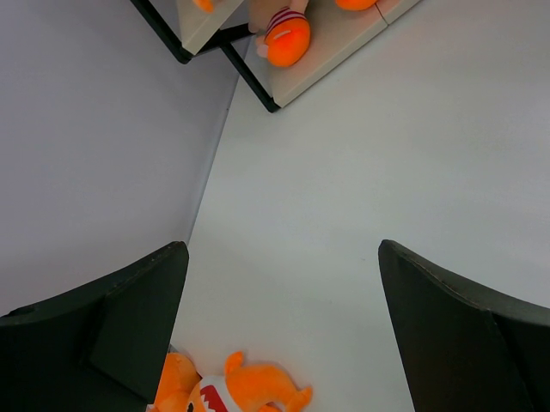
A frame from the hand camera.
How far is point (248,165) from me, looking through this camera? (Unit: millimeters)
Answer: 692 mm.
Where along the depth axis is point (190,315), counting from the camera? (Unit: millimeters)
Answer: 735 mm.
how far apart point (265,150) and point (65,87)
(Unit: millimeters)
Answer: 362 mm.
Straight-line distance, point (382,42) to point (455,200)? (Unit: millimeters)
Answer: 282 mm.
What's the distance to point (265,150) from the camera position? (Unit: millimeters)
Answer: 669 mm.
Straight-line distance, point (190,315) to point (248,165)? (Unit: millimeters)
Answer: 353 mm.
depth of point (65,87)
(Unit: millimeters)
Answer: 562 mm.
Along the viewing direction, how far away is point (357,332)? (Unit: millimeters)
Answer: 481 mm.
